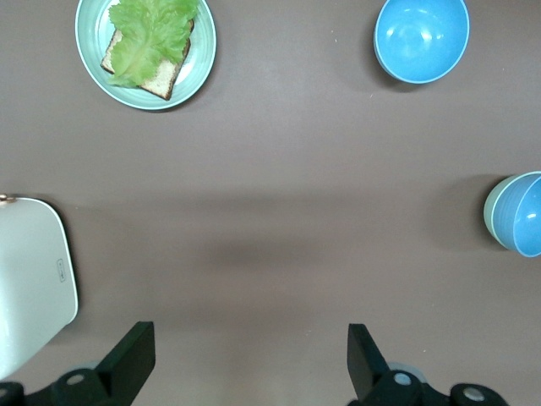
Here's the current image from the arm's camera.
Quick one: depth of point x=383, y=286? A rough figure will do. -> 59 centimetres.
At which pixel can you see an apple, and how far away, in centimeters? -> No apple in view.
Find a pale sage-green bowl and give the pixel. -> x=489, y=210
